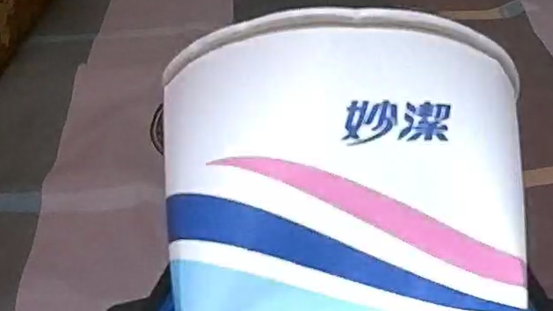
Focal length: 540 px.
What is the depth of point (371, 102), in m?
0.097
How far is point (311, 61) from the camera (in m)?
0.098
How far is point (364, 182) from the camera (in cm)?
9.3
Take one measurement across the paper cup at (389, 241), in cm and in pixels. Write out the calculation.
Real size ≈ 6.8 cm
Edge pixels: (169, 250), (524, 236)
Apparent size = √((524 - 169)² + (250 - 236)²) = 355 px
